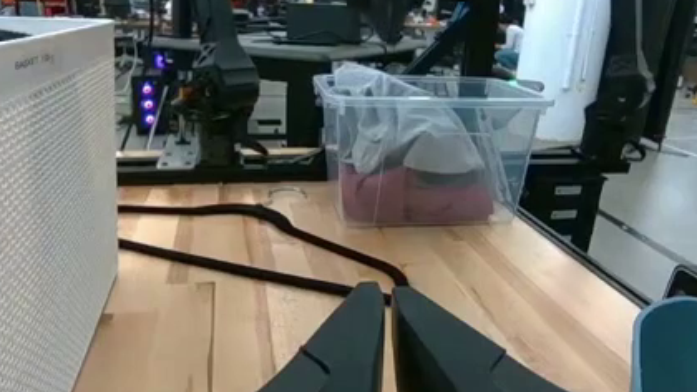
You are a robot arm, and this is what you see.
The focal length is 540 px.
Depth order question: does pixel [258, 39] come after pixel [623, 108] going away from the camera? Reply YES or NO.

YES

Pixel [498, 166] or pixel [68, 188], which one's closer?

pixel [68, 188]

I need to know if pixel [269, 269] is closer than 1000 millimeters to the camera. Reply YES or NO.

YES

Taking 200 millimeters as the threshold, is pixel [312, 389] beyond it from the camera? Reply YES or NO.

NO

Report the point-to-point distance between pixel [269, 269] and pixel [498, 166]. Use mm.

283 millimeters

